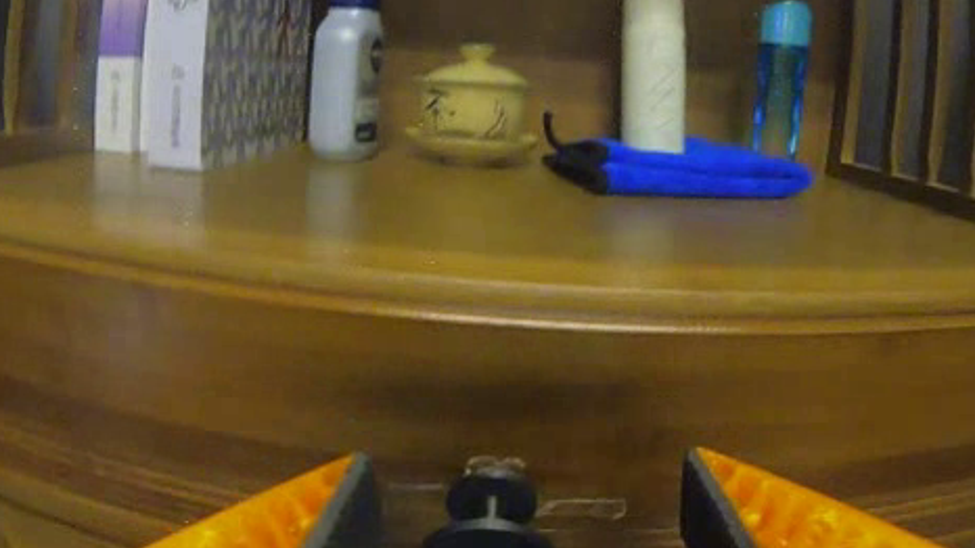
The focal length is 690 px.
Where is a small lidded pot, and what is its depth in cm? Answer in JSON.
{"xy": [473, 105], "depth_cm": 40.5}
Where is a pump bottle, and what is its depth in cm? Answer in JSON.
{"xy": [653, 42], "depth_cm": 44.2}
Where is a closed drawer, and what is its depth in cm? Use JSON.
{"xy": [172, 398], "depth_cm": 18.7}
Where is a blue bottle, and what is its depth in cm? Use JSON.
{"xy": [779, 76], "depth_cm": 43.7}
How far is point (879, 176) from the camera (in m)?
0.44
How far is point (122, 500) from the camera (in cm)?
18.9
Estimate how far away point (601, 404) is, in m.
0.19
